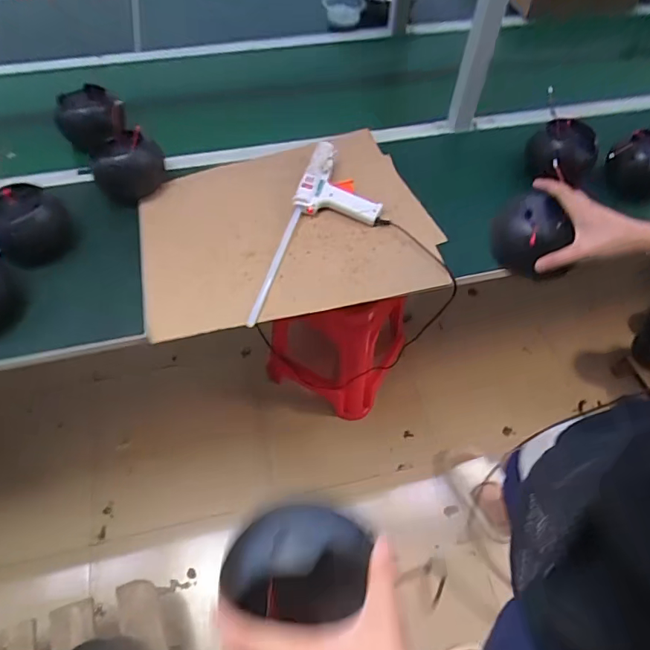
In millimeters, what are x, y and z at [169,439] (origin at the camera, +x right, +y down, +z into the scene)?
(-454, 336, 1401)

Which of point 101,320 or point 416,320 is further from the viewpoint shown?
point 416,320

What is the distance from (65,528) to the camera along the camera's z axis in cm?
124.7

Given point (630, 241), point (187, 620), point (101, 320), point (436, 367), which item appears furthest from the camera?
point (436, 367)

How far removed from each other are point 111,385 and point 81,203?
0.762m

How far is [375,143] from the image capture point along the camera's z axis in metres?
0.981

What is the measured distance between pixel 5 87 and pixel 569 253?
1.291m

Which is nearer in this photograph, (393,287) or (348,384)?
(393,287)

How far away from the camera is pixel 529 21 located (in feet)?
4.196

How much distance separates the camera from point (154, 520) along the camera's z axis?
127.3 cm

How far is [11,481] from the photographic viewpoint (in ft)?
4.219

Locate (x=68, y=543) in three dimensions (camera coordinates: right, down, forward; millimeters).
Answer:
(-662, 564, 1237)

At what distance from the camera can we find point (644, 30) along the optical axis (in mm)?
1336

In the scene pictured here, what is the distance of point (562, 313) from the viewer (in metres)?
1.582

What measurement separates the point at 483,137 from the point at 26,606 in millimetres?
1536

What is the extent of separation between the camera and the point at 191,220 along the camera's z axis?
0.852 metres

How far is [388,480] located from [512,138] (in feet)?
3.052

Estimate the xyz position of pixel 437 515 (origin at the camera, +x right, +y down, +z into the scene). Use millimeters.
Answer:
(307, 517, 1296)

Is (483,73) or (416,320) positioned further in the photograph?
(416,320)

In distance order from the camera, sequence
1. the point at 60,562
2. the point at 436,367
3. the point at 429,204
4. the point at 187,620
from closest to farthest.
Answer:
the point at 429,204 < the point at 187,620 < the point at 60,562 < the point at 436,367

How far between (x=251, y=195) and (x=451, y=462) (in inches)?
38.36

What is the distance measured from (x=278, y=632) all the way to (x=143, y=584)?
889 millimetres

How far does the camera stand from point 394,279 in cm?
81.4
